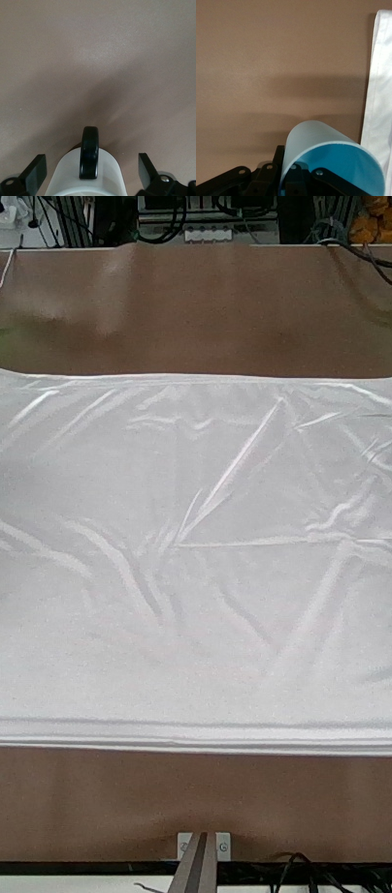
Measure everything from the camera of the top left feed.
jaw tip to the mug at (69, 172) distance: 0.028 m
